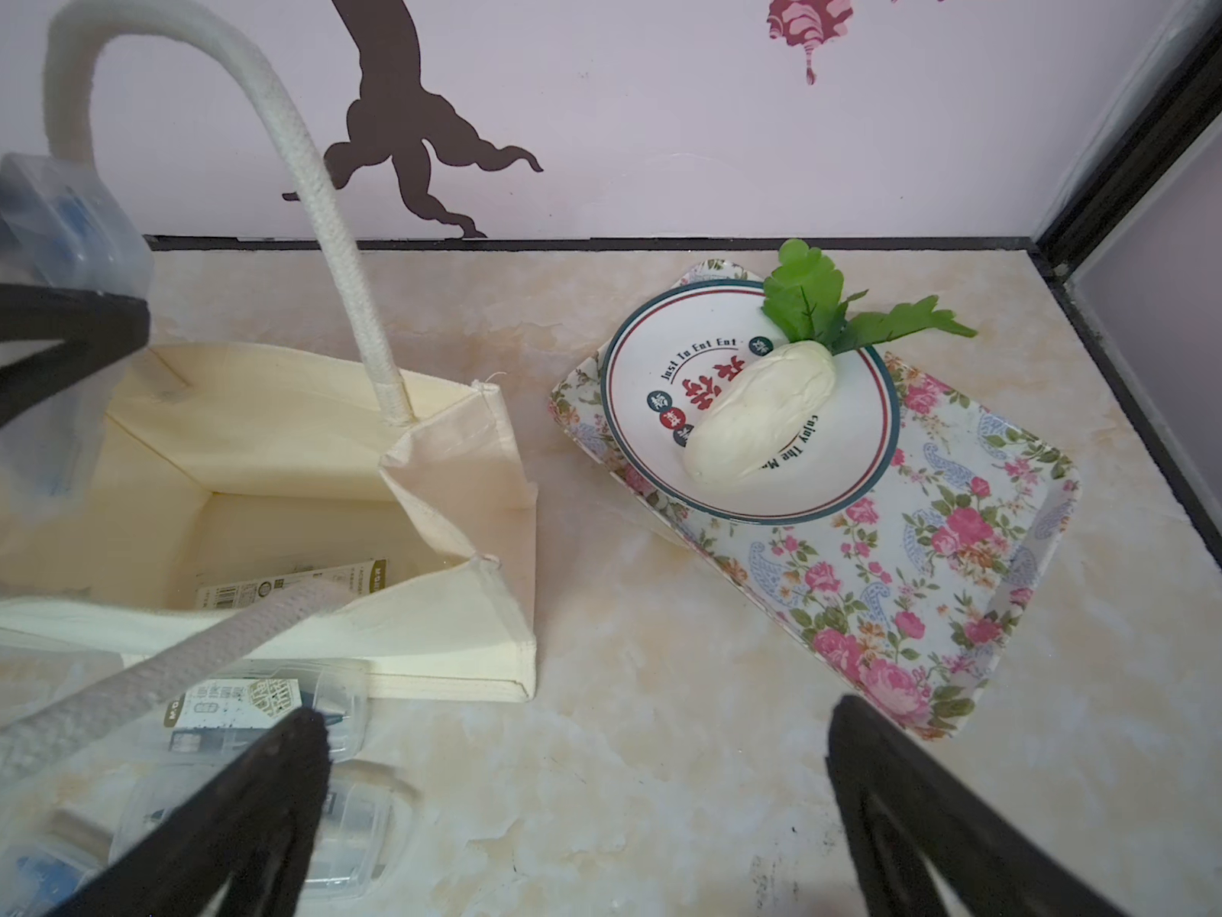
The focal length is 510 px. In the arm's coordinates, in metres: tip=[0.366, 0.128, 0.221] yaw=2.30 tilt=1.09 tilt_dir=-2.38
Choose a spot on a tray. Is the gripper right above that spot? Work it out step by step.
Tray: pixel (894, 618)
Spot straight below the gripper: (603, 803)
Offset right in the picture ≈ 0.172 m
Offset up in the picture ≈ 0.086 m
Picture right, in the arm's axes = (cos(yaw), sin(yaw)) = (cos(2.30), sin(2.30)) = (-0.666, 0.746)
Picture up, in the arm's axes = (-sin(yaw), cos(yaw)) = (-0.746, -0.666)
Move = offset right * picture right + offset up * picture up = 0.172 * (-0.666, 0.746) + 0.086 * (-0.746, -0.666) = (-0.179, 0.071) m
New position = tip + move = (0.366, 0.128) + (-0.179, 0.071) = (0.187, 0.199) m
Distance to move = sqrt((-0.179)^2 + 0.071^2) = 0.193 m
Lined up (within 0.02 m)? 0.193 >= 0.02, so no
